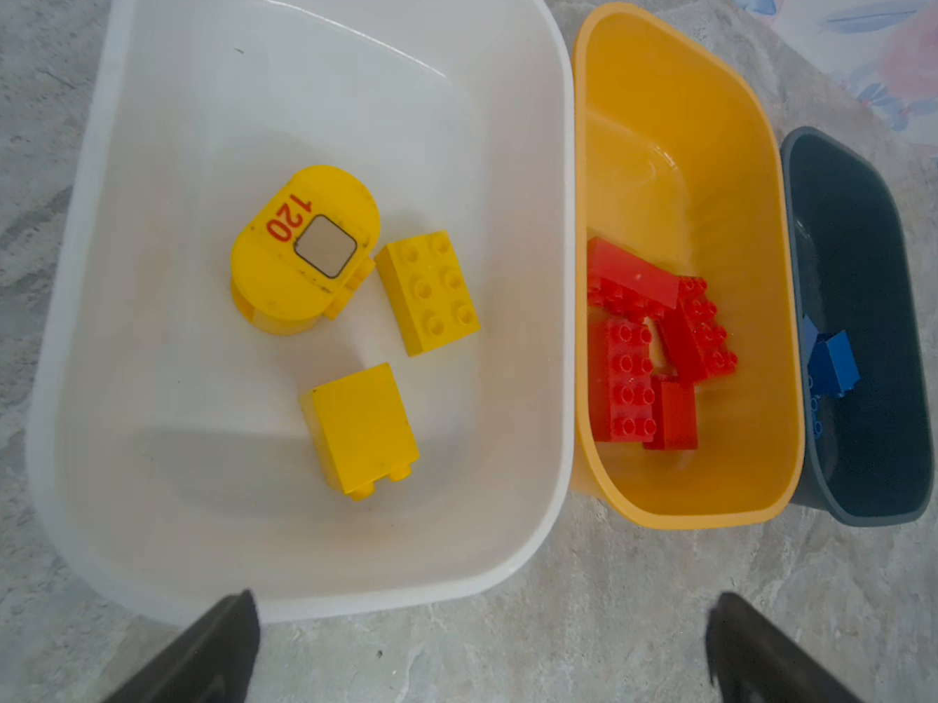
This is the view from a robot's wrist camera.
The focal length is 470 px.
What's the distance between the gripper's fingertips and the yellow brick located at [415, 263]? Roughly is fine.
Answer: The yellow brick located at [415, 263] is 15 cm away.
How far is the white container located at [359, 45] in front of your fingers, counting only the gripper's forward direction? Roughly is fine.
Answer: Close to 21 cm.
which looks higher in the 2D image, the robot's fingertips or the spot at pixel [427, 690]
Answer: The robot's fingertips are higher in the 2D image.
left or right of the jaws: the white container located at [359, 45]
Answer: Left, that's it.
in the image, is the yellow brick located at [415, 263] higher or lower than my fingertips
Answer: The yellow brick located at [415, 263] is higher in the image.
